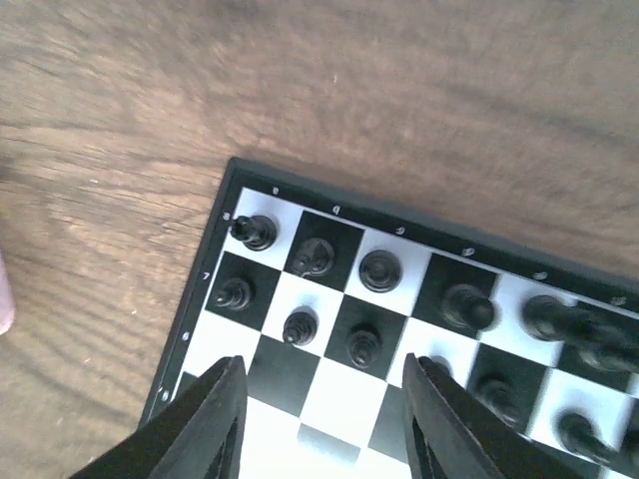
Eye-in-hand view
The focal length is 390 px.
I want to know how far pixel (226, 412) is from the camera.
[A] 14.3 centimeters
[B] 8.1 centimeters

[B] 8.1 centimeters

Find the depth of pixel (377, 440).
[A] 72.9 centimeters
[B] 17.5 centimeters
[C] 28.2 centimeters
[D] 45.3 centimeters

[B] 17.5 centimeters

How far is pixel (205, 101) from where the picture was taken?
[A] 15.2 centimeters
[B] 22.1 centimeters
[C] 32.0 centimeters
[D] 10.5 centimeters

[B] 22.1 centimeters

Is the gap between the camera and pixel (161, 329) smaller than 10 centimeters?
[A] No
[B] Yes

[A] No

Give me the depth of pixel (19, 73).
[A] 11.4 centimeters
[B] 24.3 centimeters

[B] 24.3 centimeters

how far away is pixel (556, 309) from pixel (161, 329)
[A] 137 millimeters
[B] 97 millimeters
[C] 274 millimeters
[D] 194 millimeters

[D] 194 millimeters

